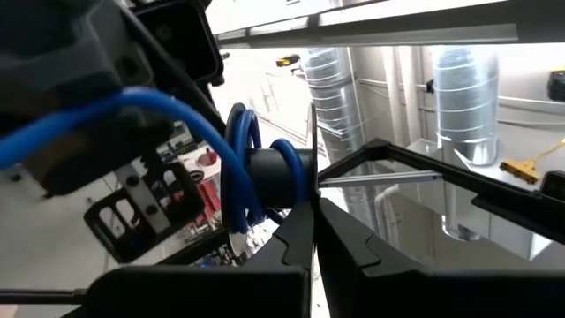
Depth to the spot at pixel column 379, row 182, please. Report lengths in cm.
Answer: 73.4
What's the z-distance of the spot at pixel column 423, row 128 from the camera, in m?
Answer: 2.417
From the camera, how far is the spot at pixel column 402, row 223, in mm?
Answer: 2782
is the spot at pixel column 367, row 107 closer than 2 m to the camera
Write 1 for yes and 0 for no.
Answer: 0
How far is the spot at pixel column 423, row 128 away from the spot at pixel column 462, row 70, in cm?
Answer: 107.2
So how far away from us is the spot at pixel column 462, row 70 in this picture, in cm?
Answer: 140.3
